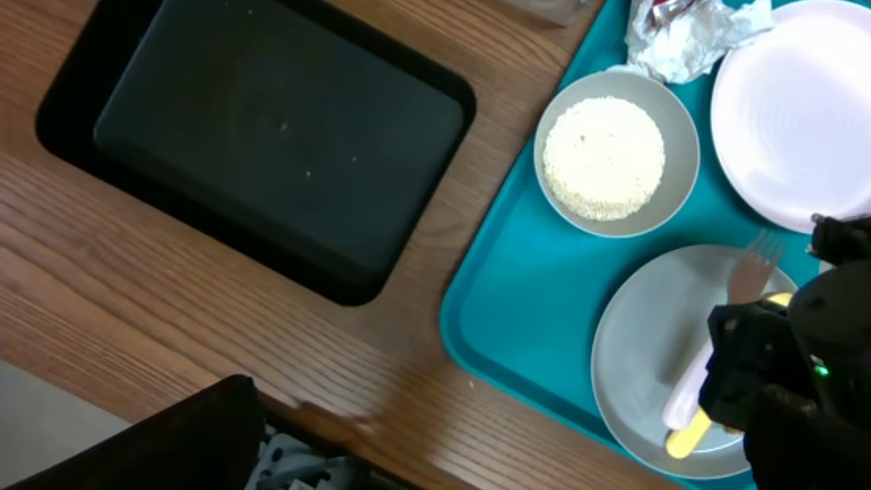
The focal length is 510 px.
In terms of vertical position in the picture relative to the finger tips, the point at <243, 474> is further down.
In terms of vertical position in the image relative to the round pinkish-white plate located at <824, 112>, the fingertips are further down.
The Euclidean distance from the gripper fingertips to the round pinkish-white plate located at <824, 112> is 434 millimeters.
